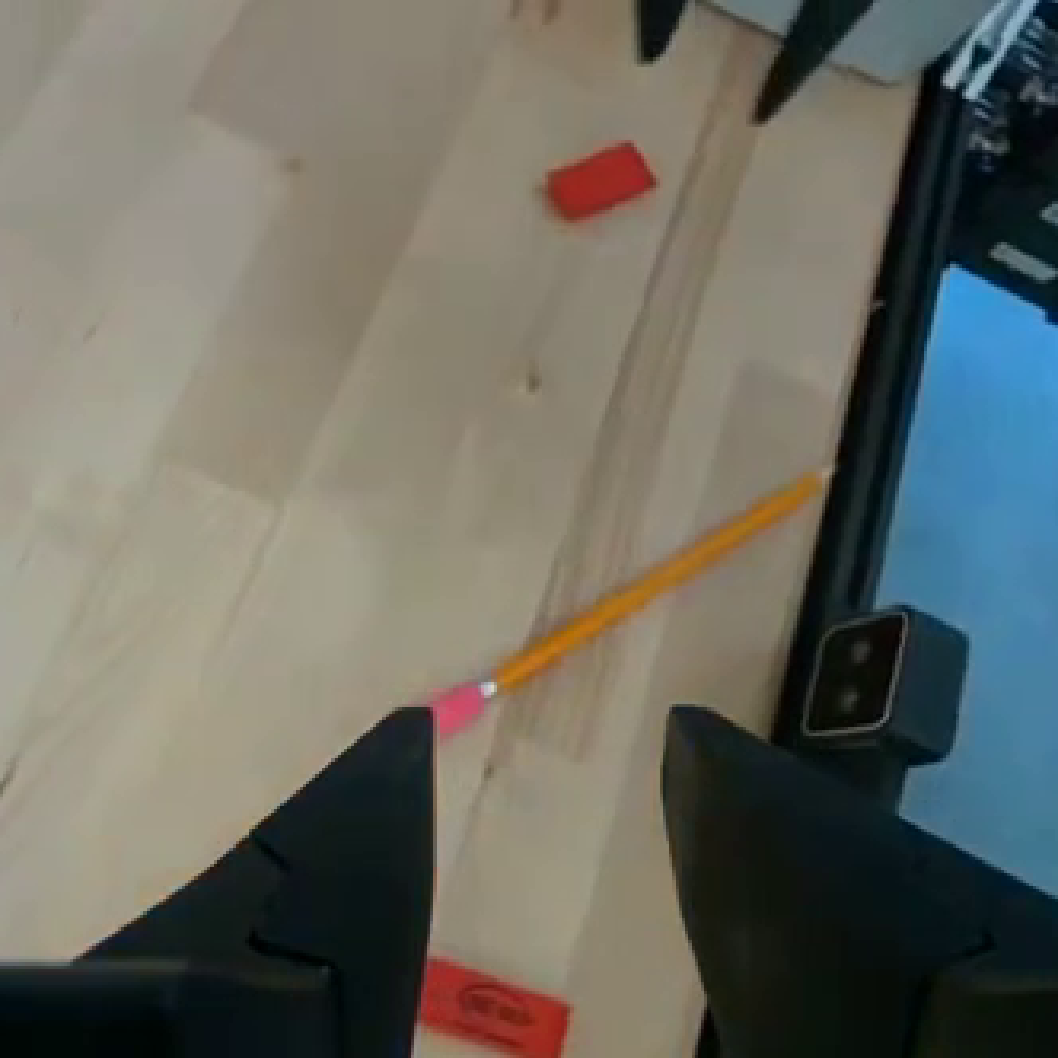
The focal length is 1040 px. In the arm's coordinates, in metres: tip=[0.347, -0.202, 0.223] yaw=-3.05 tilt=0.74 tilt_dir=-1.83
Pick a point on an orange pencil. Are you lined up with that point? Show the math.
Orange pencil: pixel (457, 705)
Going straight down, the gripper lands at: (261, 879)
Offset right in the picture ≈ 0.059 m
Offset up in the picture ≈ 0.056 m
Picture right, in the arm's axes = (cos(yaw), sin(yaw)) = (cos(-3.05), sin(-3.05)) = (-0.996, -0.091)
Picture up, in the arm's axes = (-sin(yaw), cos(yaw)) = (0.091, -0.996)
Move = offset right × picture right + offset up × picture up = 0.059 × (-0.996, -0.091) + 0.056 × (0.091, -0.996) = (-0.054, -0.061) m
Goal = tip + move = (0.347, -0.202) + (-0.054, -0.061) = (0.293, -0.263) m
Distance to move = √((-0.054)² + (-0.061)²) = 0.081 m
Lined up (within 0.02 m)? 0.081 ≥ 0.02, so no
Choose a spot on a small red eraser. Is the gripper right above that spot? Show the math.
Small red eraser: pixel (607, 180)
Going straight down, the gripper lands at: (261, 879)
Offset right in the picture ≈ 0.120 m
Offset up in the picture ≈ 0.275 m
Picture right, in the arm's axes = (cos(yaw), sin(yaw)) = (cos(-3.05), sin(-3.05)) = (-0.996, -0.091)
Picture up, in the arm's axes = (-sin(yaw), cos(yaw)) = (0.091, -0.996)
Move = offset right × picture right + offset up × picture up = 0.120 × (-0.996, -0.091) + 0.275 × (0.091, -0.996) = (-0.094, -0.285) m
Goal = tip + move = (0.347, -0.202) + (-0.094, -0.285) = (0.253, -0.487) m
Distance to move = √((-0.094)² + (-0.285)²) = 0.300 m
Lined up (within 0.02 m)? 0.300 ≥ 0.02, so no
